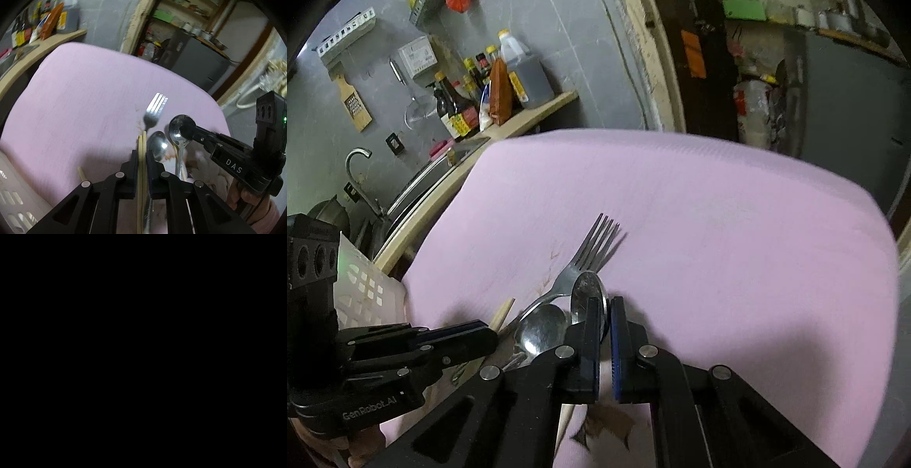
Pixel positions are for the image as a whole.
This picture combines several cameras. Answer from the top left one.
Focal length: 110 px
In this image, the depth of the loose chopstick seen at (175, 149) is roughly 6.5in.
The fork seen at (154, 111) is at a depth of 7.4in.
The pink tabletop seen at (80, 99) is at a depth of 5.6in.
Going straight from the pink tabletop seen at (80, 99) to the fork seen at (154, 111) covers 4.8in.
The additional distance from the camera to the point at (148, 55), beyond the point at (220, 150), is 43.8in.
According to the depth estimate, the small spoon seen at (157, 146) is 5.8in from the camera.
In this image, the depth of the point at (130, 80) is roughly 7.4in.
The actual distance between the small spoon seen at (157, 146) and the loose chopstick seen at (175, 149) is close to 1.5in.
